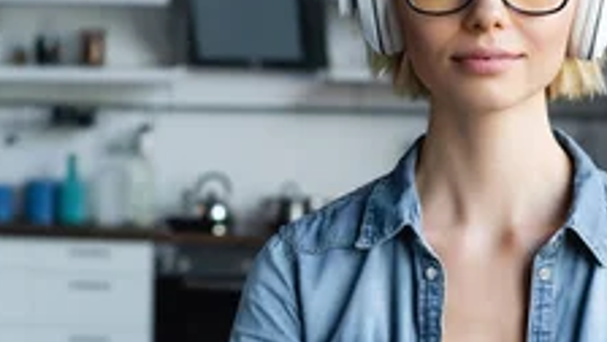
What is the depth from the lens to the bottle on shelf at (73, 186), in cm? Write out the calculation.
Edge pixels: (73, 154), (73, 227)
Real span parallel to the image plane: about 29.0 cm
Apparent span = 227 - 154 = 73 px
Focal length: about 2110 px
Distance = focal length * real span / apparent span = 2110 * 29.0 / 73 = 838.2 cm
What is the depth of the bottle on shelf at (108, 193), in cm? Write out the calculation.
Edge pixels: (111, 150), (109, 228)
Real span parallel to the image plane: about 31.8 cm
Apparent span = sqrt((111 - 109)^2 + (228 - 150)^2) = 78 px
Distance = focal length * real span / apparent span = 2110 * 31.8 / 78 = 860.2 cm
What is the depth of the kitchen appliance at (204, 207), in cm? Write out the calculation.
Edge pixels: (166, 221), (235, 221)
Real span parallel to the image plane: about 27.6 cm
Apparent span = 235 - 166 = 69 px
Distance = focal length * real span / apparent span = 2110 * 27.6 / 69 = 844.0 cm
